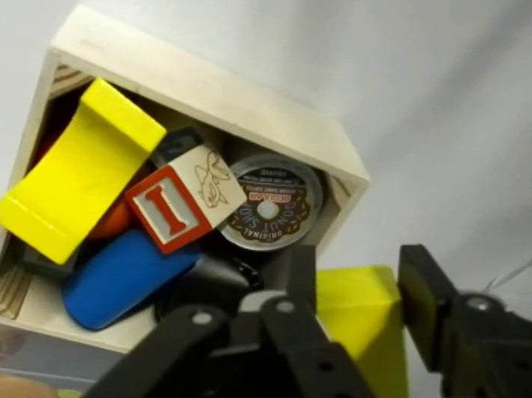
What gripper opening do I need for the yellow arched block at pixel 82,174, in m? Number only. 0.030
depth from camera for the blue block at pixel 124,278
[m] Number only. 0.238
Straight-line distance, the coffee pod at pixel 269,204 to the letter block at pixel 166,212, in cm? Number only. 4.9
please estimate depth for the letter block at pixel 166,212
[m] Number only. 0.217
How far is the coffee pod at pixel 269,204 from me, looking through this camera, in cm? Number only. 24.3
